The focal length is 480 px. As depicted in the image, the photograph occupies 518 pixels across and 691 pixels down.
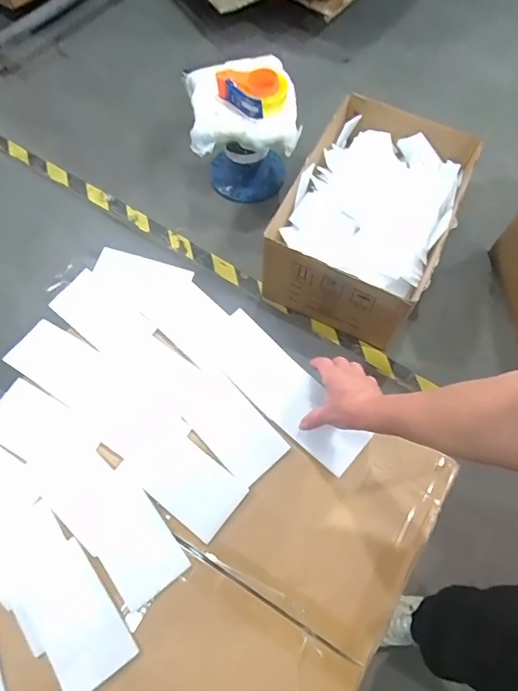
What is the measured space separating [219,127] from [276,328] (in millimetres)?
531

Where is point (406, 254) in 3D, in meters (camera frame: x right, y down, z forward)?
(0.355, -0.218, 1.169)

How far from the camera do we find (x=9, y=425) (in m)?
0.63

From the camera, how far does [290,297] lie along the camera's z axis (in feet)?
4.14

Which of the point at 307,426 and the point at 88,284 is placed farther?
the point at 88,284

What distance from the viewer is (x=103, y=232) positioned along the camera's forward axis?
4.787 feet

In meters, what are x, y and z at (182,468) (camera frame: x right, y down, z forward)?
(-0.096, 0.154, 0.608)

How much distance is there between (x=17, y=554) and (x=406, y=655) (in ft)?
2.83

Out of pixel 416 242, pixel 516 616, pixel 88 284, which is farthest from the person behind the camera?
pixel 416 242

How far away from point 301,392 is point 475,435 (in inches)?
10.62

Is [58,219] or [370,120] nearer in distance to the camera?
[370,120]

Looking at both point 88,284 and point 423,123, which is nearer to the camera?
point 88,284

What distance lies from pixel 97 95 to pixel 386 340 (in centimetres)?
145.9

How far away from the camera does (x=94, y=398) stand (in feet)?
2.12

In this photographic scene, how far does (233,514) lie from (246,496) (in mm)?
26

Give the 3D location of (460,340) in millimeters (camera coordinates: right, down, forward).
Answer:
(570, -14, 1373)

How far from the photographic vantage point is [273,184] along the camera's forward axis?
1490mm

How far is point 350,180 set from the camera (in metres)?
1.26

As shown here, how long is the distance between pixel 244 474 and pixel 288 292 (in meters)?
0.71

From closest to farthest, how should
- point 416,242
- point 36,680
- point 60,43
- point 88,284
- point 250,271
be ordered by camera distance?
point 36,680 < point 88,284 < point 416,242 < point 250,271 < point 60,43

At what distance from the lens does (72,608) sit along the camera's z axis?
537 millimetres

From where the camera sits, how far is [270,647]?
0.53 meters

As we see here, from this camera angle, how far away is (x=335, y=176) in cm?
125.4
